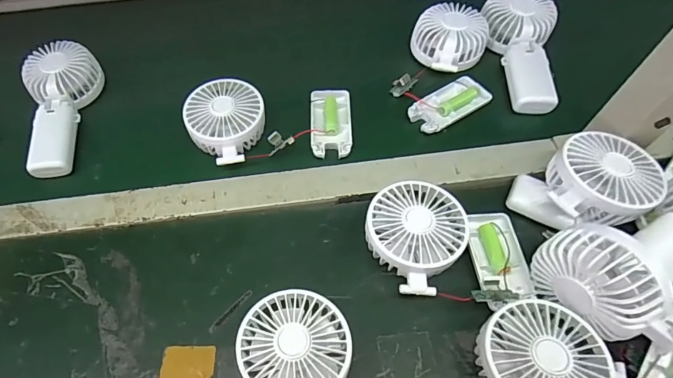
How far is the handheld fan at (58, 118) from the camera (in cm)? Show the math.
Edge pixels: (60, 40), (67, 175)
Real span ≈ 15.8 cm
Span in pixels = √((67 − 60)² + (175 − 40)²) = 135 px
Focal length ≈ 420 px
Distance from the camera = focal length × real span / span in pixels = 420 × 15.8 / 135 = 49.2 cm
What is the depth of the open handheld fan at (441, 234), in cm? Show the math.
Edge pixels: (365, 229), (524, 257)
Real span ≈ 14.7 cm
Span in pixels = √((524 − 365)² + (257 − 229)²) = 161 px
Distance from the camera = focal length × real span / span in pixels = 420 × 14.7 / 161 = 38.3 cm
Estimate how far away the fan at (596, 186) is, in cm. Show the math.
Edge pixels: (506, 197), (667, 185)
Real span ≈ 15.1 cm
Span in pixels = √((667 − 506)² + (197 − 185)²) = 161 px
Distance from the camera = focal length × real span / span in pixels = 420 × 15.1 / 161 = 39.4 cm
